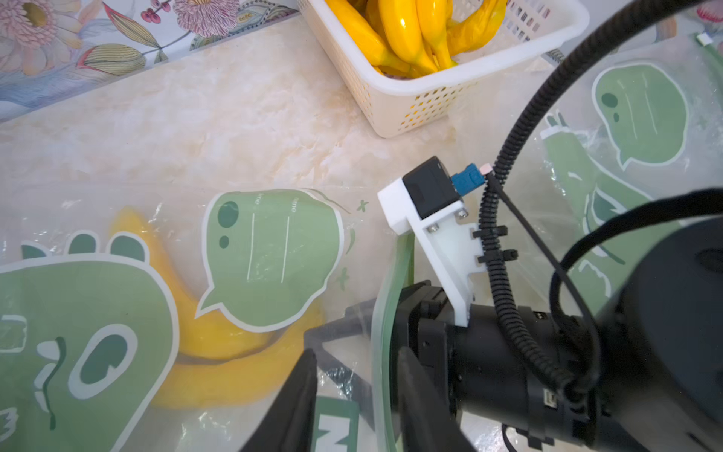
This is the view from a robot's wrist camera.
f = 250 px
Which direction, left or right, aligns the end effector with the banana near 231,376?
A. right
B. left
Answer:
B. left
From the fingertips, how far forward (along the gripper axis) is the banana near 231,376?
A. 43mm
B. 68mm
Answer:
B. 68mm
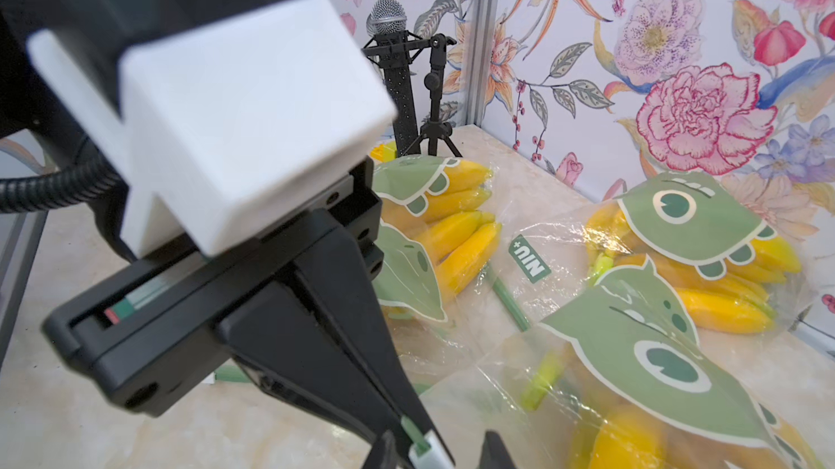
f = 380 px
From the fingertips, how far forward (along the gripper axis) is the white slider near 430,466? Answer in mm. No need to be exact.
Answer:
6mm
